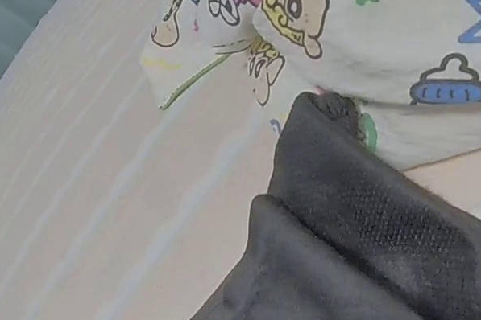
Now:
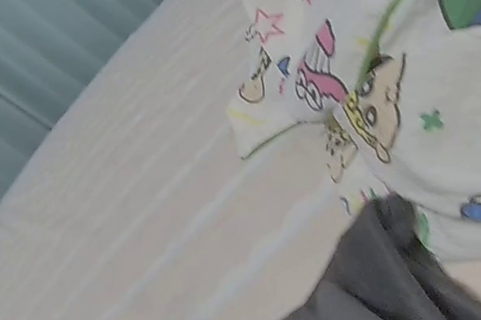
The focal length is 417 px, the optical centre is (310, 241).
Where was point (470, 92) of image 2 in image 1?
out of view
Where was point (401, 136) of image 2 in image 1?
[331, 15]
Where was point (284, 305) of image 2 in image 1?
[220, 250]
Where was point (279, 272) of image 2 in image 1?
[212, 217]
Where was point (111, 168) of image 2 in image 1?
[29, 150]
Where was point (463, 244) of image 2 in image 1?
[418, 142]
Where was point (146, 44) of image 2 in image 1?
[58, 23]
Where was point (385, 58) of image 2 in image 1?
out of view
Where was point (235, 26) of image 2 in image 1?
out of view
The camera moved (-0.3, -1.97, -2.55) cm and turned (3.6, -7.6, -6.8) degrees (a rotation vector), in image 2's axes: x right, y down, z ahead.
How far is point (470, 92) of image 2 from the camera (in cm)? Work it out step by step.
In image 1: out of view, so can't triangulate
Depth ≈ 12.8 cm
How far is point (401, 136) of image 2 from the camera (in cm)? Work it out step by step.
In image 1: (331, 15)
Lens distortion: too large to triangulate
Depth ≈ 13.8 cm
